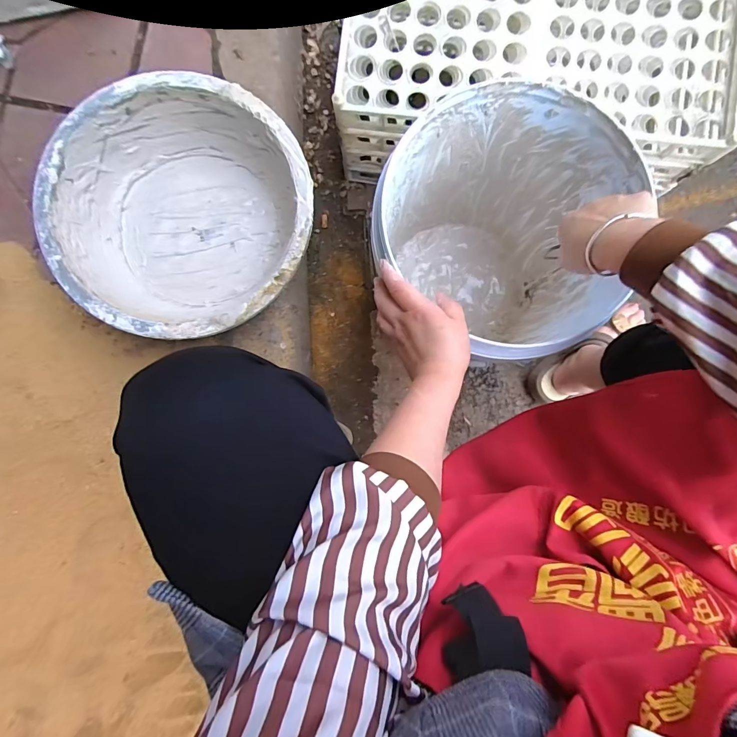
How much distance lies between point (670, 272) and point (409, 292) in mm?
216

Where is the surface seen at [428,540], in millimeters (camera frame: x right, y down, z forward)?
(41, 119, 271)

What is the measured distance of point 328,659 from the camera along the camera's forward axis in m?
0.19

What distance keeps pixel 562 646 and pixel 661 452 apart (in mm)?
201

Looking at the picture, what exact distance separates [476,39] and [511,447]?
0.62 meters

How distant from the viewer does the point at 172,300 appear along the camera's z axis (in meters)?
0.65

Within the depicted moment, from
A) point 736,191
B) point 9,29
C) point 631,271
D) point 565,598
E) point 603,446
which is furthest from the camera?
point 736,191

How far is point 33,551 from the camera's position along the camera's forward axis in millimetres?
610

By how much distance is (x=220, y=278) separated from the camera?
669 millimetres

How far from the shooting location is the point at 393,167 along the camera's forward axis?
46.1cm

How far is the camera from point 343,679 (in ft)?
0.59

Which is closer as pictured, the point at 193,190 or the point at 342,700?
the point at 342,700

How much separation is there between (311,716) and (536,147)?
0.63m

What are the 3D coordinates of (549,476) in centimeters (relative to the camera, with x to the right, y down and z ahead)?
(18.9, 11.2, 40.7)

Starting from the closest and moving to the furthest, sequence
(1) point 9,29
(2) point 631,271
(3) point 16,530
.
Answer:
(2) point 631,271 → (3) point 16,530 → (1) point 9,29

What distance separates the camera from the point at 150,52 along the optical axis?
68.0 cm

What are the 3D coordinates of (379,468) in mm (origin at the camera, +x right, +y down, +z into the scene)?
(8, 73, 286)

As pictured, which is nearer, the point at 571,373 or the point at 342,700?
the point at 342,700

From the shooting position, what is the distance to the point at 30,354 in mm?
601

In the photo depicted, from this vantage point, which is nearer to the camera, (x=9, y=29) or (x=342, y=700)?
(x=342, y=700)

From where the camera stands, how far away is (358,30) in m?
0.60

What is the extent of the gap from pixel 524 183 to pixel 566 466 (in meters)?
0.43

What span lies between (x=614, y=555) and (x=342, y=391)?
21.32 inches
